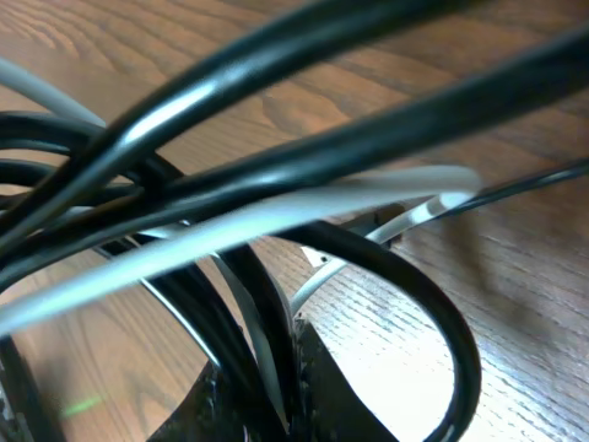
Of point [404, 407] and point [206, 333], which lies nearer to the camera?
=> point [206, 333]
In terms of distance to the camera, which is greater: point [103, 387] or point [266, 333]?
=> point [103, 387]
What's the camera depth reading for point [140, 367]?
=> 285 mm
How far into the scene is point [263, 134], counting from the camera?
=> 199 mm
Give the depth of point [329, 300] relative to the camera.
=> 178 mm
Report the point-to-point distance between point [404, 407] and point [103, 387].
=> 275 mm
